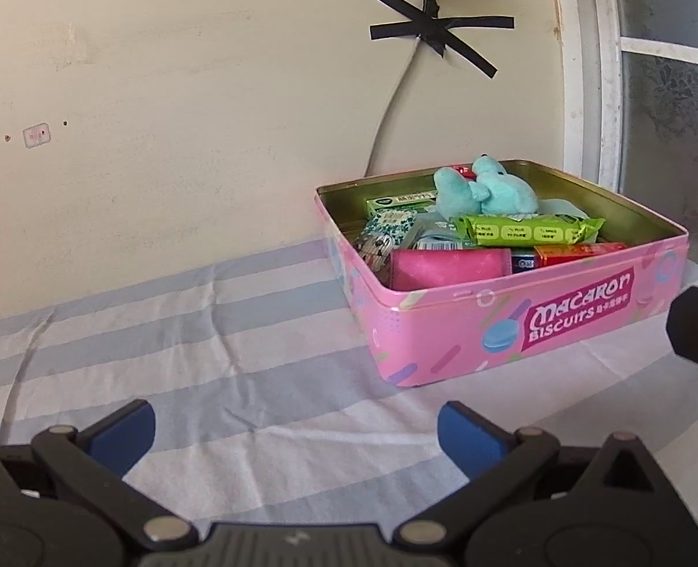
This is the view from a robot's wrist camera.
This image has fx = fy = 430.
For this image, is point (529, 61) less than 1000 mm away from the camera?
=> yes
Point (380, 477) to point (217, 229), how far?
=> 383 mm
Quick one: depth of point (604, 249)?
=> 308 mm
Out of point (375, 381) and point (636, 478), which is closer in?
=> point (636, 478)
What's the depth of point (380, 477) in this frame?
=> 223 mm
